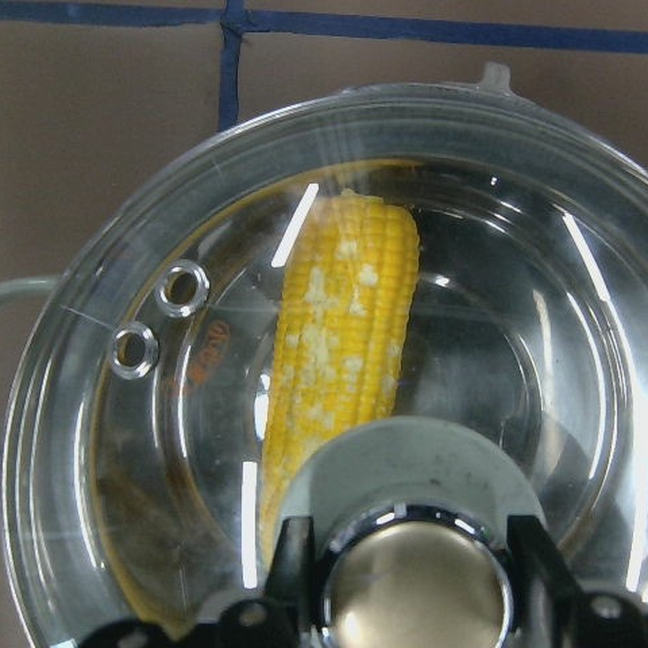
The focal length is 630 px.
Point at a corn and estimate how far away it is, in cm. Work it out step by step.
Pixel: (353, 262)
Opposite edges: (273, 366), (396, 389)
Size in the image = sqrt((396 - 273)^2 + (389 - 366)^2) = 125 px
Actual size: about 4.8 cm
Distance from the camera = focal length * actual size / size in the image = 630 * 4.8 / 125 = 24.2 cm
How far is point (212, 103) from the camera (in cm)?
31.1
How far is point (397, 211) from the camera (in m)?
0.23
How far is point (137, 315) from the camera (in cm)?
20.2
